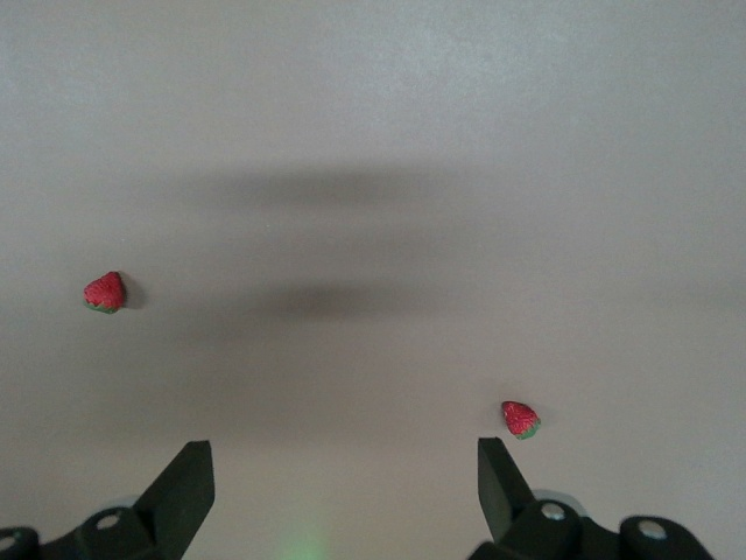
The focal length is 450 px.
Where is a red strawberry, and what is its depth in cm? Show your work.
Position in the image: (105, 294)
Opposite edges: (96, 279), (115, 311)
Span in the image = sqrt((115 - 96)^2 + (311 - 279)^2) = 37 px
Real span: about 3.3 cm
Distance = focal length * real span / span in the image = 450 * 3.3 / 37 = 40.1 cm
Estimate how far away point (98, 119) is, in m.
0.37
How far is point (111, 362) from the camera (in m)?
0.45
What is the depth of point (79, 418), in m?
0.48
